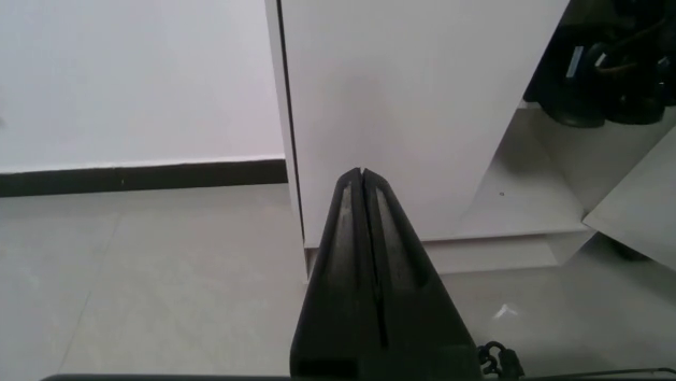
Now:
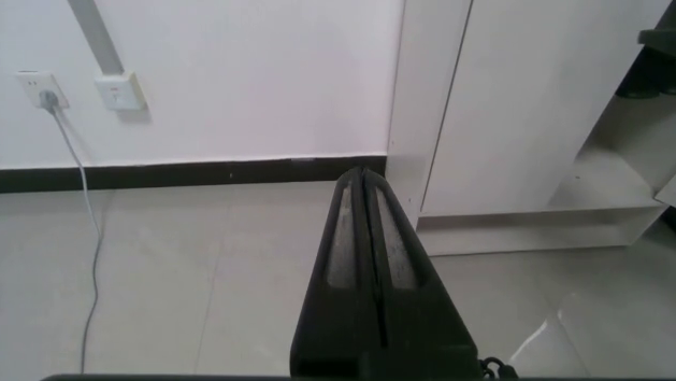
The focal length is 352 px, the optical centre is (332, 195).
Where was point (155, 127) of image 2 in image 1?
[13, 131]
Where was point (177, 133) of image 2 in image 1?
[43, 138]
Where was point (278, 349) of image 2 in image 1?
out of view
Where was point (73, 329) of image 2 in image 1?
out of view
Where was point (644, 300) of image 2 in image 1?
[568, 335]
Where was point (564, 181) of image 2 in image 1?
[486, 199]
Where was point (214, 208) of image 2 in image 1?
[99, 220]
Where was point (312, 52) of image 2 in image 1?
[176, 43]
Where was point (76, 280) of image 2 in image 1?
out of view
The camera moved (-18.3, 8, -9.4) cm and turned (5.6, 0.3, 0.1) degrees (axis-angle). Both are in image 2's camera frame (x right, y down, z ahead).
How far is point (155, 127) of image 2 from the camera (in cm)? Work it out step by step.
Match in image 1: (13, 131)
Lens distortion: small
With the camera's turn undone = (13, 131) rotated by (-5.6, -0.3, -0.1) degrees = (14, 166)
Shift in x = 14 - 155 = -141 px
Pixels from centre = 14 - 332 = -318 px
Depth = (focal length * move right - pixels from centre * move ahead) / shift = (352 * (-18.3) - (-318) * (-9.4)) / (-141) = (-6441.6 - 2989.2) / (-141) = -9430.8 / (-141) = 66.9 cm
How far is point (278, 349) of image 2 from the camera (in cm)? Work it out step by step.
Match in image 1: out of view, so can't triangulate
Estimated depth ≈ 52.9 cm
